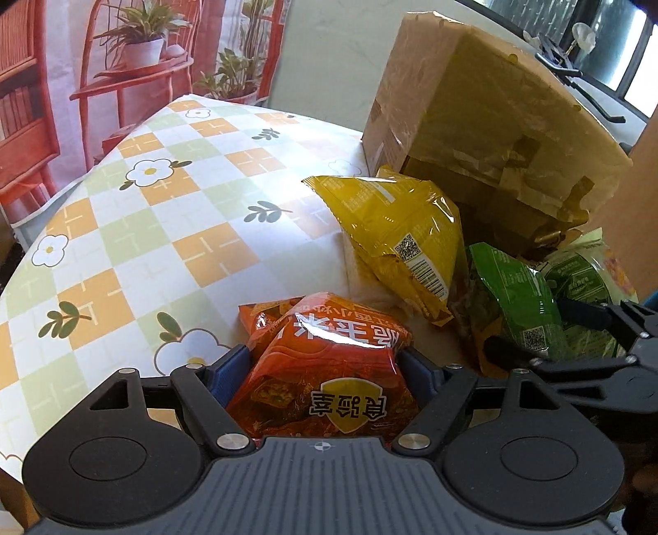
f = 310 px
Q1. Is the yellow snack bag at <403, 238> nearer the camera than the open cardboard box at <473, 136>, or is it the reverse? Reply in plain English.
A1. The nearer to the camera, of the yellow snack bag at <403, 238> and the open cardboard box at <473, 136>, is the yellow snack bag.

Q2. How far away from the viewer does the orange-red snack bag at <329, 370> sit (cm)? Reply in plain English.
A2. From the viewpoint of this photo, the orange-red snack bag at <329, 370> is 11.4 cm away.

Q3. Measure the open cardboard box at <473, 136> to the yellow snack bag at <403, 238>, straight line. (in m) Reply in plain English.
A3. The 3D distance between the open cardboard box at <473, 136> and the yellow snack bag at <403, 238> comes to 0.147 m.

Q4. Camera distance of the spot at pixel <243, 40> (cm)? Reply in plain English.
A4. Measured from the camera, the spot at pixel <243, 40> is 88.6 cm away.

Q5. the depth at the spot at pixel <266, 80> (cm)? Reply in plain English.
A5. The camera is separated from the spot at pixel <266, 80> by 115.1 cm.

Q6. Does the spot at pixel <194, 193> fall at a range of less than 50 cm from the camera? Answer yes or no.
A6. yes

